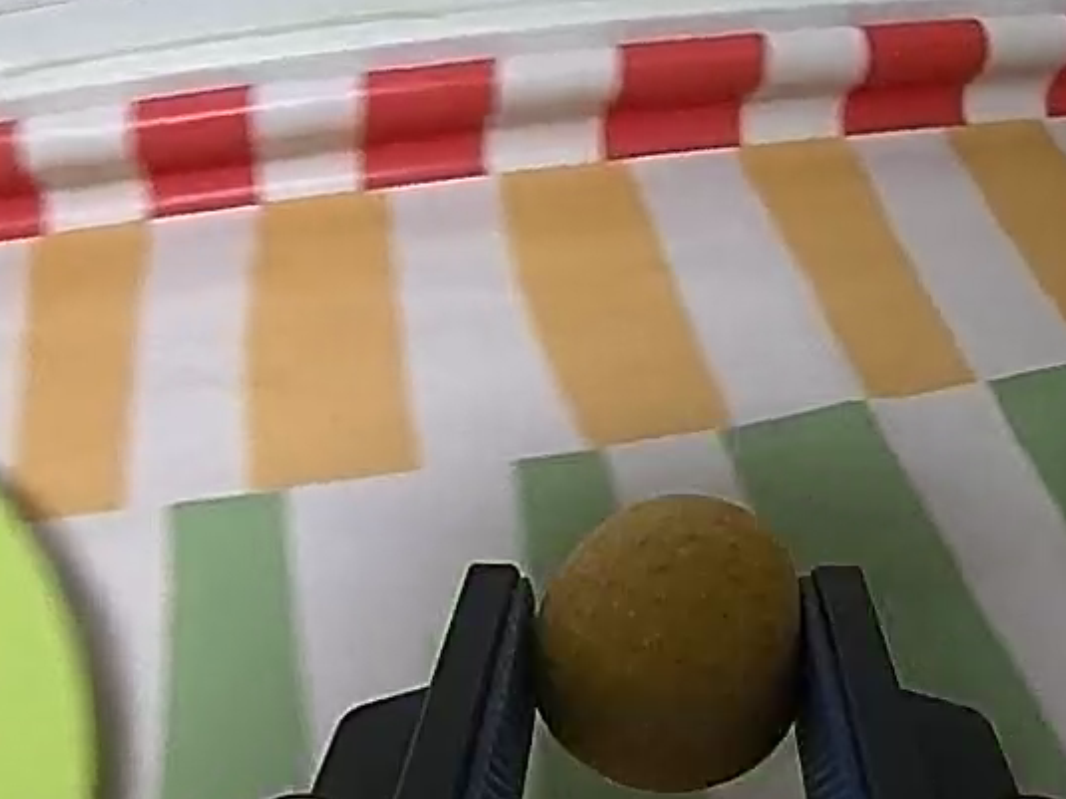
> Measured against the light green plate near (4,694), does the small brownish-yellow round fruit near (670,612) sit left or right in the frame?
Right
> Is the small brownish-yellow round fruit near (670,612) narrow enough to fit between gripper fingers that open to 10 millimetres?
No
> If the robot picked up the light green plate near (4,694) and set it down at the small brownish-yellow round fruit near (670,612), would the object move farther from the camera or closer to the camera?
Closer
